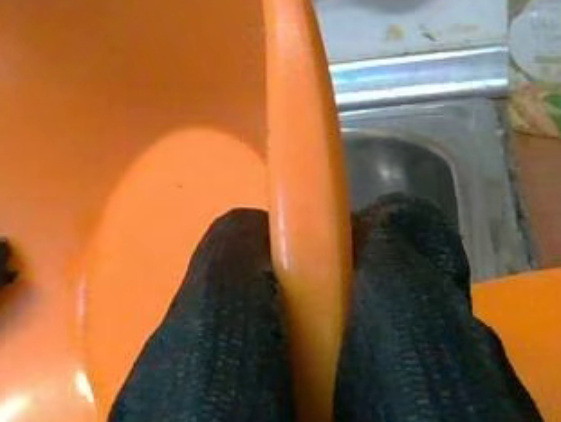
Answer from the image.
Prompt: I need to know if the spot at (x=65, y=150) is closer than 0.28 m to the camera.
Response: Yes

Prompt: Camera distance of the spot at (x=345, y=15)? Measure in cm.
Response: About 58.1 cm

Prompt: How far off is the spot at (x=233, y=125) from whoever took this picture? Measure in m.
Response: About 0.173 m

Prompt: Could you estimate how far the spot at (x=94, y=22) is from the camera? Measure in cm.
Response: About 18.7 cm

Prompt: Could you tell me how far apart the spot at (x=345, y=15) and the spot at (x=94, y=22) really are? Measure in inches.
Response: About 16.6 in

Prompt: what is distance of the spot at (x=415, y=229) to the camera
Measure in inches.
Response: About 3.4 in

